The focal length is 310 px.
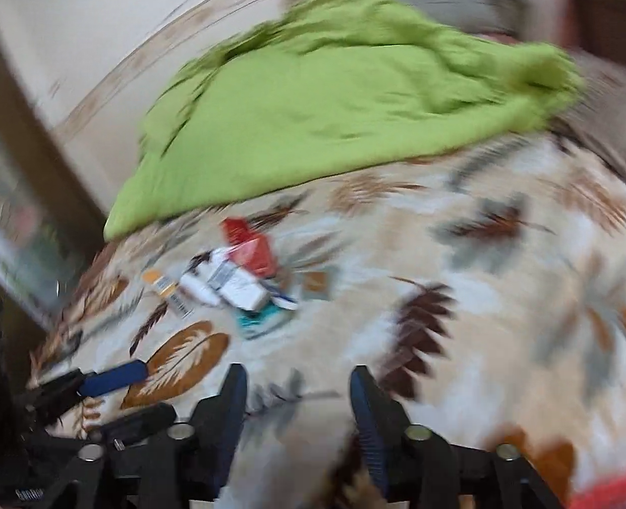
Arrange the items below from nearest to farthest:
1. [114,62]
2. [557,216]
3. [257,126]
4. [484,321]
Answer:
[484,321] < [557,216] < [257,126] < [114,62]

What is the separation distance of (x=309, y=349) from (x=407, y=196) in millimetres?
264

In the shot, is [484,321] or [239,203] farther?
[239,203]

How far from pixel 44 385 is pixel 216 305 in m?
0.257

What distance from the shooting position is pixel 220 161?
672 millimetres

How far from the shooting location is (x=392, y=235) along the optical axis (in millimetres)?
373

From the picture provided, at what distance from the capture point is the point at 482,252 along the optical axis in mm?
302

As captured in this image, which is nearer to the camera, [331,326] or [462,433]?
[462,433]

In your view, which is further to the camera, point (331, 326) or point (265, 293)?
point (265, 293)

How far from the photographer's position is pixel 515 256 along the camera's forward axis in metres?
0.279

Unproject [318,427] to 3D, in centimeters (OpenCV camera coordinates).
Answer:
(0.5, 13.6, 21.7)

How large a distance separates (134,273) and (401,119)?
657 millimetres

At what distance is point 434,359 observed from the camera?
226mm

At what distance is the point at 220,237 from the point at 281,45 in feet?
2.038

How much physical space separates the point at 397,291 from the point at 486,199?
0.205 m

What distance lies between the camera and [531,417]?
156 mm

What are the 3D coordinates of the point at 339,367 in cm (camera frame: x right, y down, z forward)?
(2.4, 9.8, 25.5)

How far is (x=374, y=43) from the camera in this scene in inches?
24.39

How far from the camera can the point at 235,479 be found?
20.3 centimetres

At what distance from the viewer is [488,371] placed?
19.8cm

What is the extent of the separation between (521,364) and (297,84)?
2.300ft

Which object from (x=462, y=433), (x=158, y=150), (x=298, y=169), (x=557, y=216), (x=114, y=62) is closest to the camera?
(x=462, y=433)

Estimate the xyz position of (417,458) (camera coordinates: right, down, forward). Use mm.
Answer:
(25, 46, 57)
